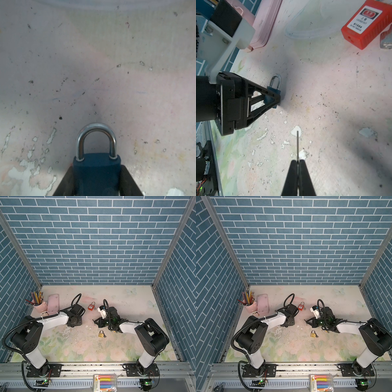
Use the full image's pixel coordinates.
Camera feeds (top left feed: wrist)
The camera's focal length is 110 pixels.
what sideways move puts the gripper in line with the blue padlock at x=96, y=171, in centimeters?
0.1 cm to the right
